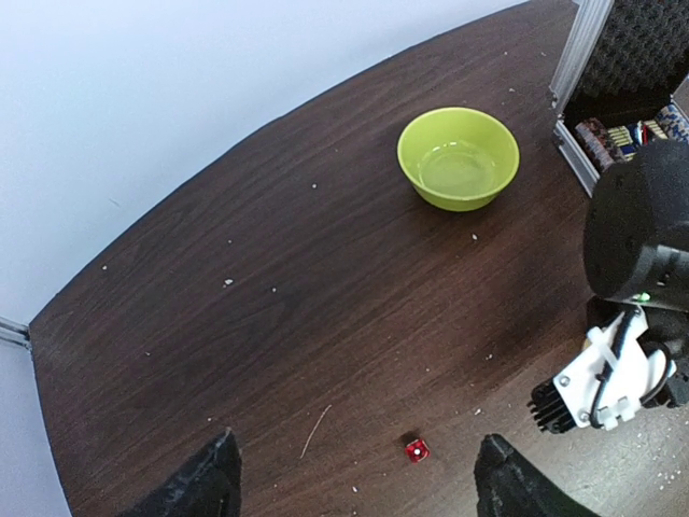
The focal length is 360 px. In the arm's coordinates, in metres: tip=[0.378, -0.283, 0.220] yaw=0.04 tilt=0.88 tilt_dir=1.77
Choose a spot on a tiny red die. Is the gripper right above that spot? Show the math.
Tiny red die: pixel (417, 449)
Spot straight below the gripper: (404, 438)
Gap right in the picture ≈ 0.011 m
Gap up in the picture ≈ -0.009 m
Picture right, in the arm's axes = (cos(yaw), sin(yaw)) = (cos(0.04), sin(0.04)) = (0.999, 0.040)
Picture up, in the arm's axes = (-sin(yaw), cos(yaw)) = (-0.040, 0.999)
Move = gap right × picture right + gap up × picture up = 0.011 × (0.999, 0.040) + (-0.009) × (-0.040, 0.999) = (0.011, -0.009) m
Target = tip + move = (0.378, -0.283) + (0.011, -0.009) = (0.389, -0.292) m
Length of the move = √(0.011² + (-0.009)²) = 0.014 m
Lined up (within 0.02 m)? 0.014 < 0.02, so yes
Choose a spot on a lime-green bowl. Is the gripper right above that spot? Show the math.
Lime-green bowl: pixel (458, 155)
Spot straight below the gripper: (404, 438)
Gap right in the picture ≈ 0.072 m
Gap up in the picture ≈ 0.267 m
Picture right, in the arm's axes = (cos(yaw), sin(yaw)) = (cos(0.04), sin(0.04)) = (0.999, 0.040)
Picture up, in the arm's axes = (-sin(yaw), cos(yaw)) = (-0.040, 0.999)
Move = gap right × picture right + gap up × picture up = 0.072 × (0.999, 0.040) + 0.267 × (-0.040, 0.999) = (0.061, 0.270) m
Target = tip + move = (0.378, -0.283) + (0.061, 0.270) = (0.439, -0.013) m
Length of the move = √(0.061² + 0.270²) = 0.277 m
Lined up (within 0.02 m)? 0.277 ≥ 0.02, so no
